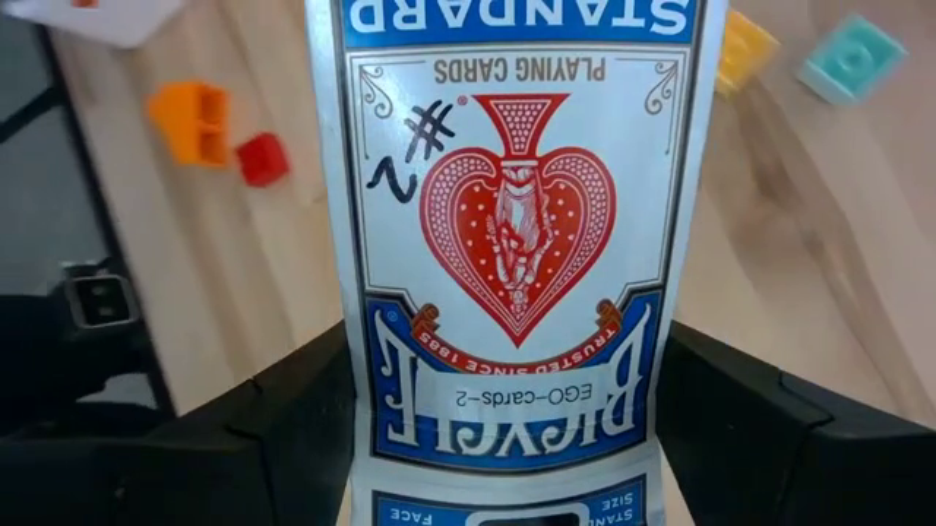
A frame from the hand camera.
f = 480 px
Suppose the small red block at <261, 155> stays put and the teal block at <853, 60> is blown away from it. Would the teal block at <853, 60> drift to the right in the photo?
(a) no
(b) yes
b
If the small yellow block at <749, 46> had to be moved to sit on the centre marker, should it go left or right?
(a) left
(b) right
a
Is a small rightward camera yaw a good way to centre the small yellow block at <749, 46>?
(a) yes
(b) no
a
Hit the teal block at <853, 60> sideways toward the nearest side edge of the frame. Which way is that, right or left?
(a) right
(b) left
a
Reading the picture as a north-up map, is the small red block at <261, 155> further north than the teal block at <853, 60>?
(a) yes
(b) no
b
